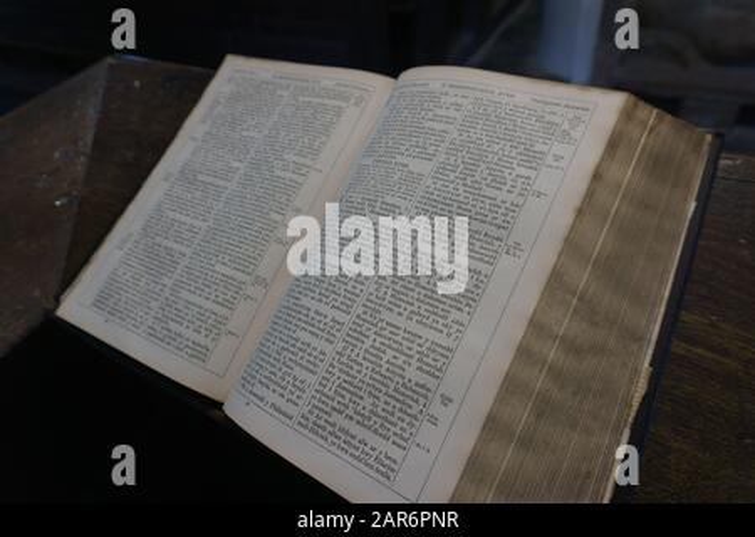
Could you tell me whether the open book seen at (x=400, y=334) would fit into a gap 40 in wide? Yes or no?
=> yes
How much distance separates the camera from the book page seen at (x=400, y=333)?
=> 22.1 in
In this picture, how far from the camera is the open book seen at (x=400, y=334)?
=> 22.1 in
